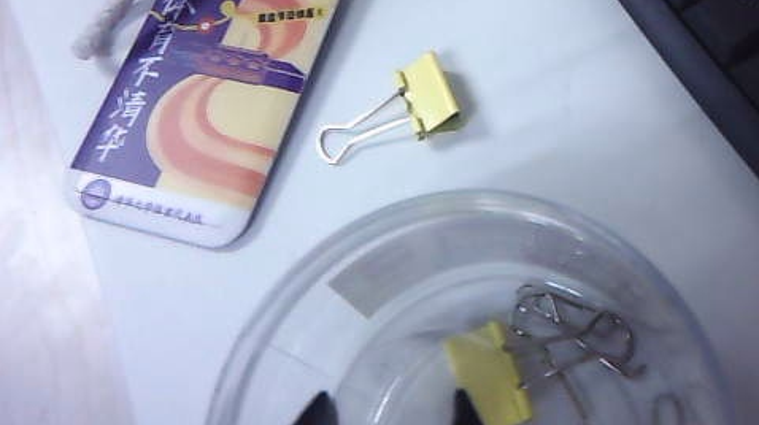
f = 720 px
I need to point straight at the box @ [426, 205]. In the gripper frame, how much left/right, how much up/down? You'd move 5 mm left and 57 mm down.
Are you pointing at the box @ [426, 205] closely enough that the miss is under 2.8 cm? no
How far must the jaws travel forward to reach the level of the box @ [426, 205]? Looks like 114 mm.
